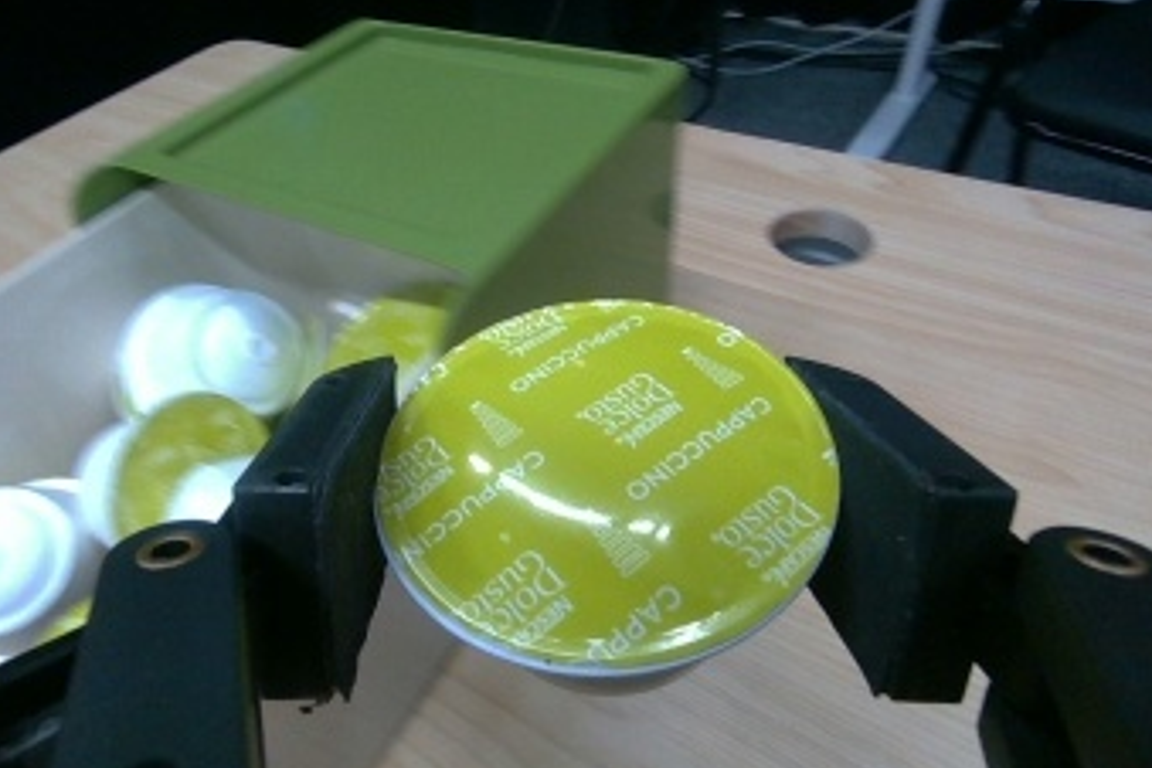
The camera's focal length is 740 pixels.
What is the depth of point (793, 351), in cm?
31.6
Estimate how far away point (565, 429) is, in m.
0.083
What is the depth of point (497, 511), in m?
0.079
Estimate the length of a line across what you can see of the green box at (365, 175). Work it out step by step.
Real size ≈ 17.2 cm
Opposite edges: (141, 146), (670, 215)
Size in the image = √((670 - 141)² + (215 - 146)²) = 533 px
